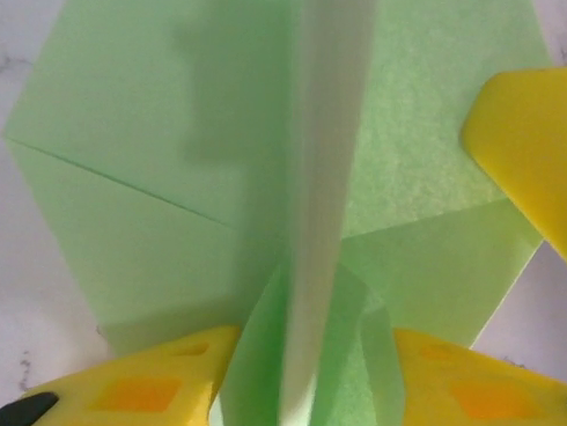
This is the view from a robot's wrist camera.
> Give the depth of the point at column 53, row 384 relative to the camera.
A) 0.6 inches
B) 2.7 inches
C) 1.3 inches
B) 2.7 inches
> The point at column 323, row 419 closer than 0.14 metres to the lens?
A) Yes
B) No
A) Yes
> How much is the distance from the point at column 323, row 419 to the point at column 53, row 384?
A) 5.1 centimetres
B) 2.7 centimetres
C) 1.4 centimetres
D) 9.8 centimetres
A) 5.1 centimetres
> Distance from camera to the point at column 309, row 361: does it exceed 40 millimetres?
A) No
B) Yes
B) Yes
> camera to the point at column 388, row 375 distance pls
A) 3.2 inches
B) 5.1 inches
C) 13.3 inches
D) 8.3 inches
A) 3.2 inches
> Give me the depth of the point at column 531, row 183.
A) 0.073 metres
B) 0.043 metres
A) 0.073 metres
